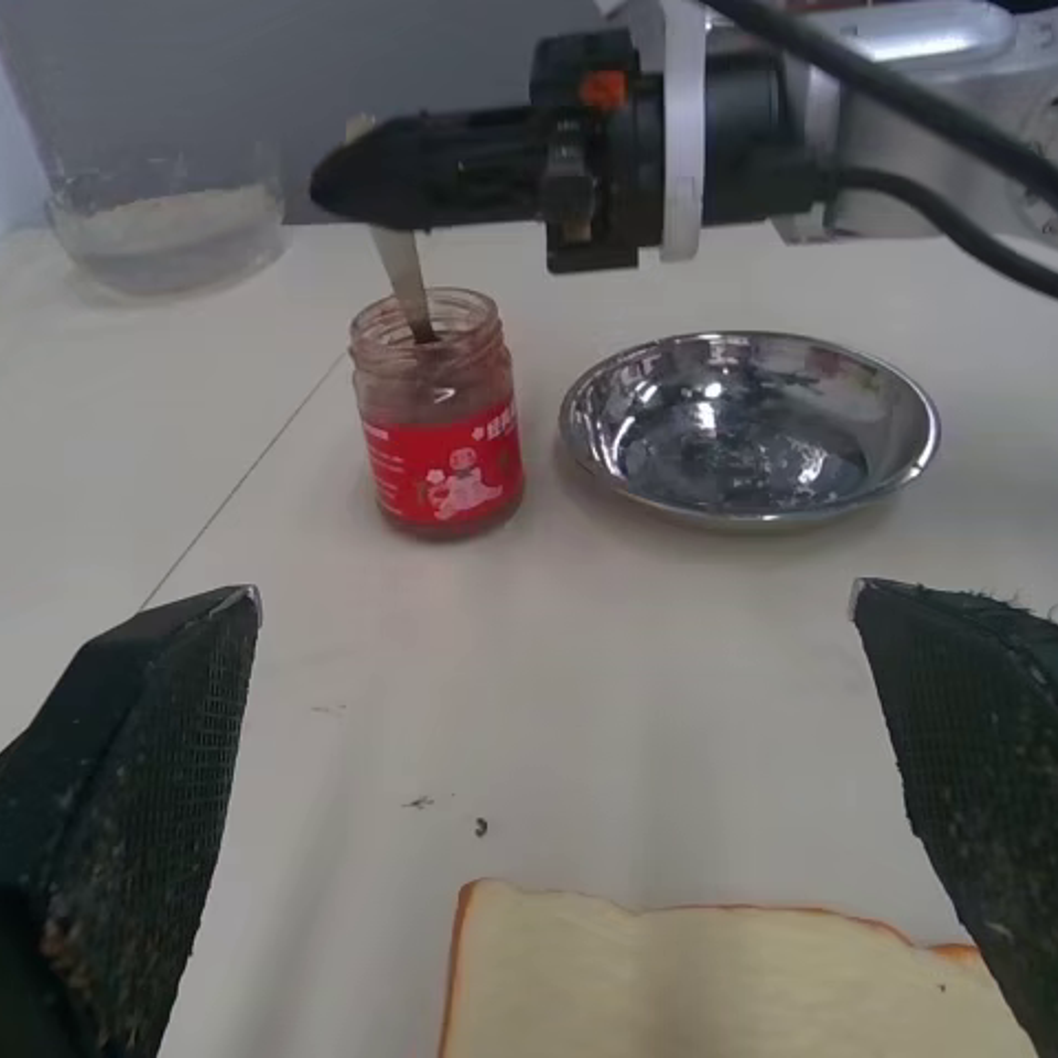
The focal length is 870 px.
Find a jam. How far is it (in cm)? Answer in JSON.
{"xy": [435, 415], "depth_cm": 29.1}
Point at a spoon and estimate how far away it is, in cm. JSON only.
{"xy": [406, 281], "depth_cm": 28.7}
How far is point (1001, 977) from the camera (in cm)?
7.5
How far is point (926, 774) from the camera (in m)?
0.086
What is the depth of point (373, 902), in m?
0.208
